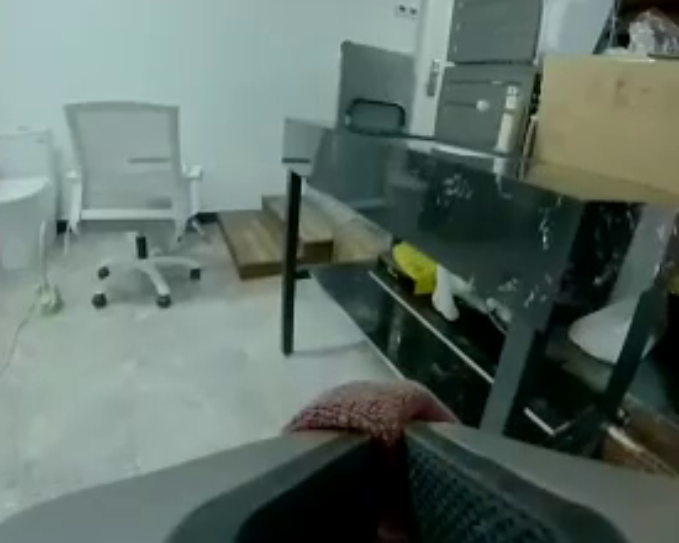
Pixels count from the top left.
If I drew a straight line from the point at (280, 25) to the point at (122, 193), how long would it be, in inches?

approx 69.3 inches

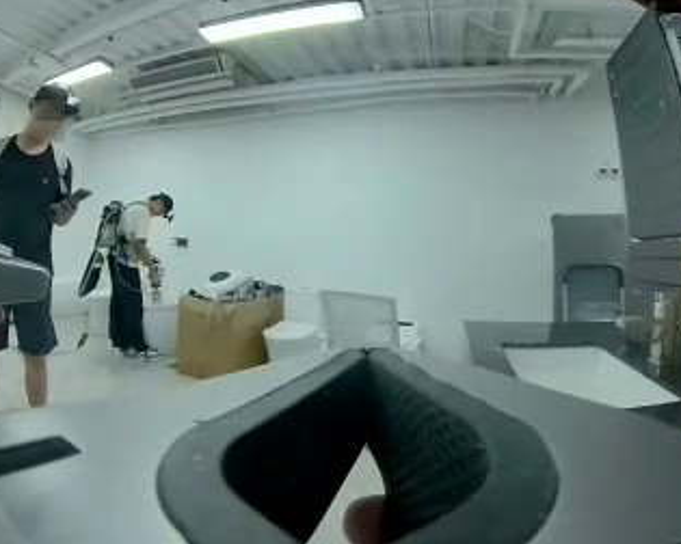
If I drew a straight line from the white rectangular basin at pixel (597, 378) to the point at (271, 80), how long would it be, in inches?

approx 146.4 inches

